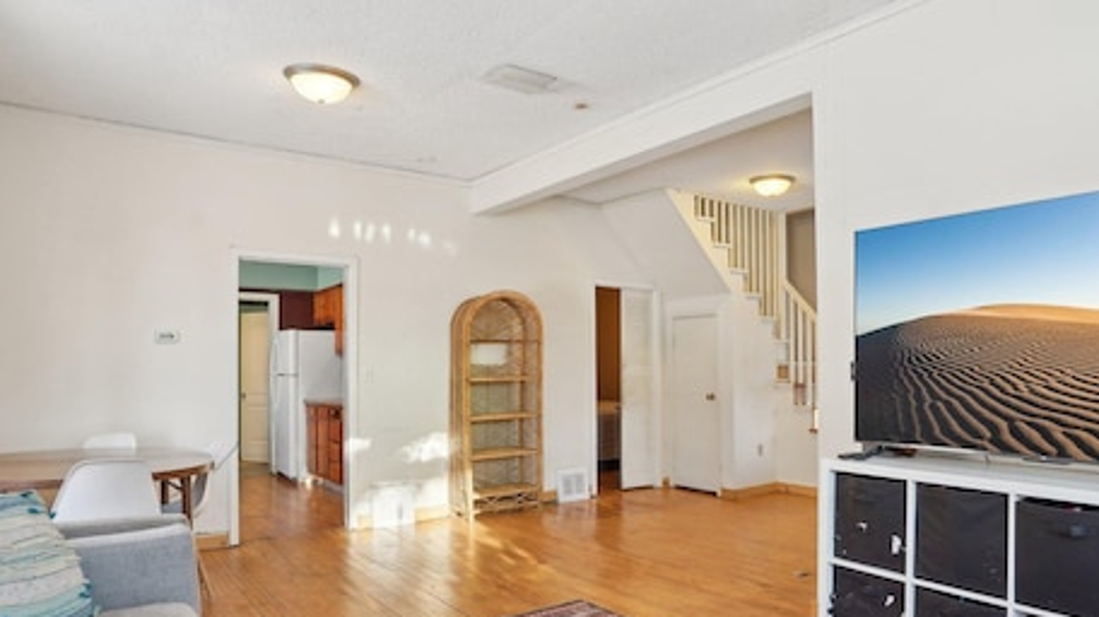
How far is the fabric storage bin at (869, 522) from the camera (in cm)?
265.6
